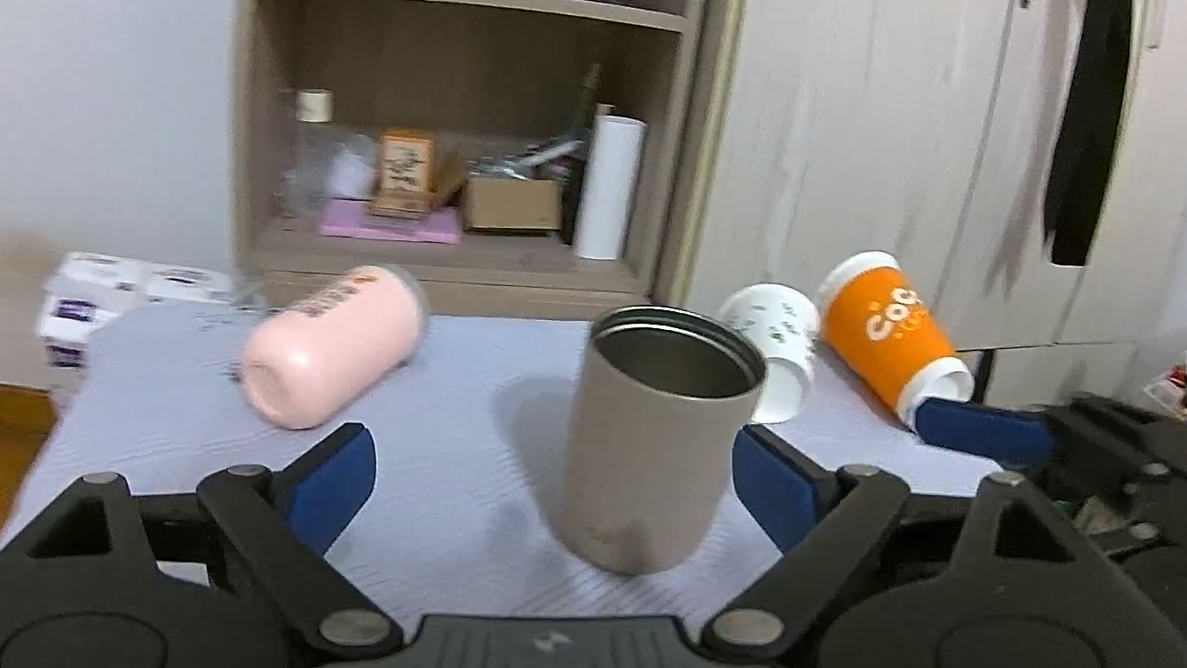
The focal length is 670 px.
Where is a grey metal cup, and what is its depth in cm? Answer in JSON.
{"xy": [626, 518], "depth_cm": 26.4}
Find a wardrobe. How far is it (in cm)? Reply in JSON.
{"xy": [879, 114], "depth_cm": 68.5}
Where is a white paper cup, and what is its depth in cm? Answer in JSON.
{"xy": [770, 316], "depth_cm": 42.4}
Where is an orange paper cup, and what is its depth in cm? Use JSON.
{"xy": [879, 325], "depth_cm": 44.6}
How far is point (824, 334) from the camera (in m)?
0.512
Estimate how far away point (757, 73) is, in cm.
65.1
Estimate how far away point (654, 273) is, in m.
0.806
